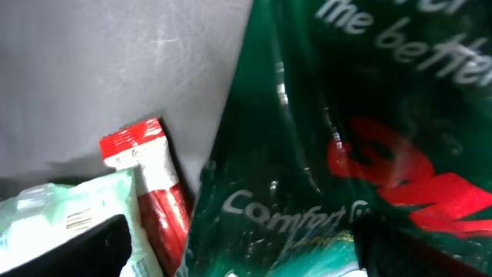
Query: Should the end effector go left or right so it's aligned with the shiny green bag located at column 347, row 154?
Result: right
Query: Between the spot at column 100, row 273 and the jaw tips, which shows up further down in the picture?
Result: the spot at column 100, row 273
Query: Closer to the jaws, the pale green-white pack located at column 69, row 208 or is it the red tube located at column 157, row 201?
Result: the red tube
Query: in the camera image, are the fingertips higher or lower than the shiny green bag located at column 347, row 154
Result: lower
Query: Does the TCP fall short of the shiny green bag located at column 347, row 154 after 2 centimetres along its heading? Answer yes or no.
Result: yes
